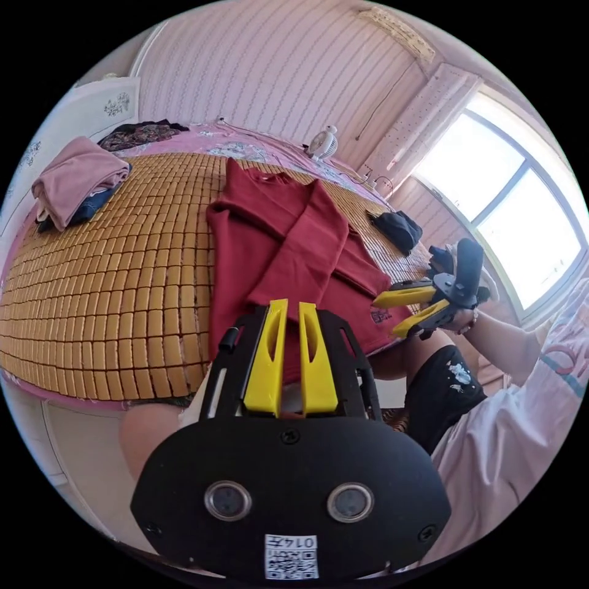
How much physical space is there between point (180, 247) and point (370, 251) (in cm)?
49.7

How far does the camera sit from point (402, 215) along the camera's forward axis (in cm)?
74.9

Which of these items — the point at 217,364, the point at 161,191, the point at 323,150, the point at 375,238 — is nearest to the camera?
the point at 217,364

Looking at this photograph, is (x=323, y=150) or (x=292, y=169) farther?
(x=323, y=150)

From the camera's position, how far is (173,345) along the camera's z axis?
0.559 ft

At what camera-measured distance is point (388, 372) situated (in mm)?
511

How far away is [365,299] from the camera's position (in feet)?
1.128

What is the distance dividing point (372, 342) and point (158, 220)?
18.15 inches

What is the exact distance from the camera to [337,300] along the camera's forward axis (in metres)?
0.311

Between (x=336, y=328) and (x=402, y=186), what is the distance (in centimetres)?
199.4

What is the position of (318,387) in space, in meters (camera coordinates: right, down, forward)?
(0.010, 0.036, 0.067)

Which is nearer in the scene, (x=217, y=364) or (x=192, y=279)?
(x=217, y=364)

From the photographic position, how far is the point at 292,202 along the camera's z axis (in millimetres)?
445

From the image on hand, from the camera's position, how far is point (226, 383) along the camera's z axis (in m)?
0.066

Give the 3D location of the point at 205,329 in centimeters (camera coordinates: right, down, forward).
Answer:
(-11.4, 3.5, 20.0)

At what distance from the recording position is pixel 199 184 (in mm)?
339

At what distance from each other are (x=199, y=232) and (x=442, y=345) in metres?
0.591

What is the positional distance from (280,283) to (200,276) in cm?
12.1

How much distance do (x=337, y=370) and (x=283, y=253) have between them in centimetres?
25.8

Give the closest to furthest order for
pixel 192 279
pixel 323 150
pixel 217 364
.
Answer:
1. pixel 217 364
2. pixel 192 279
3. pixel 323 150

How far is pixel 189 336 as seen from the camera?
185 mm

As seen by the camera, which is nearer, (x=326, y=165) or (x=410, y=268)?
(x=410, y=268)

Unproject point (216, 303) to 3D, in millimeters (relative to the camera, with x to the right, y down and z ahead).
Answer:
(-105, 3, 214)
